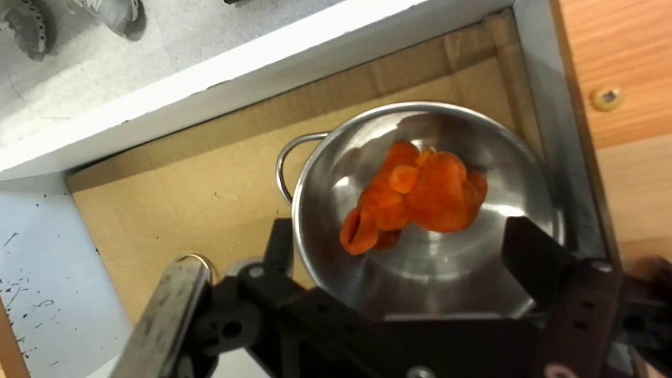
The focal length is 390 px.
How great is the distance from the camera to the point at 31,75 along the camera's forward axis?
946mm

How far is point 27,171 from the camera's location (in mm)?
253

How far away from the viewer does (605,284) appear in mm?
110

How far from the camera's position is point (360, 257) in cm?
22.6

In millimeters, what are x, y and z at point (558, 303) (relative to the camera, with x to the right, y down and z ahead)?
(56, 29, 97)

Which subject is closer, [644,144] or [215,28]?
[644,144]

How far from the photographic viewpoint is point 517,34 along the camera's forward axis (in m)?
0.184

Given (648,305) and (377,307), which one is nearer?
(648,305)

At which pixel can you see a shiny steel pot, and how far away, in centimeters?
(430, 268), 21.9 centimeters

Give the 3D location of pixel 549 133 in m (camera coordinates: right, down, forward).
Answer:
(0.097, -0.025, 0.174)

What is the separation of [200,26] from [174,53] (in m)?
0.085

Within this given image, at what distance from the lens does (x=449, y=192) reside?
181mm

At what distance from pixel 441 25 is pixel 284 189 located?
0.440ft

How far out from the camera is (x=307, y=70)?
0.195m

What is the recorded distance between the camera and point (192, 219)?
0.283m

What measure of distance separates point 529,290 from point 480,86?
10.7 centimetres

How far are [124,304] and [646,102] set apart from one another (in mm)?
357

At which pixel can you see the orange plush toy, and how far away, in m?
(436, 194), 0.183 m

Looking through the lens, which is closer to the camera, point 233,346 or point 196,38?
point 233,346
